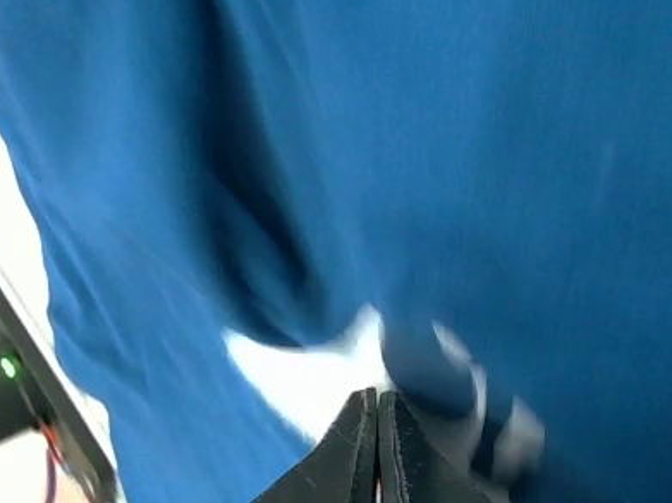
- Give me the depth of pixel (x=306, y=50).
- 12.5 centimetres from the camera.
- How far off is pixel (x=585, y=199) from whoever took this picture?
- 9.1 centimetres from the camera.
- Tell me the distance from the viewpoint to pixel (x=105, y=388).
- Looks like 32.6 centimetres.
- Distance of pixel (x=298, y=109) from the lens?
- Depth: 13.5 centimetres.
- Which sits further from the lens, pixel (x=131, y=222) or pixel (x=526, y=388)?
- Pixel (x=131, y=222), by depth.
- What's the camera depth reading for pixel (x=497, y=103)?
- Roughly 9.6 centimetres.
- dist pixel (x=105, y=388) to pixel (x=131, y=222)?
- Just about 16.8 centimetres.
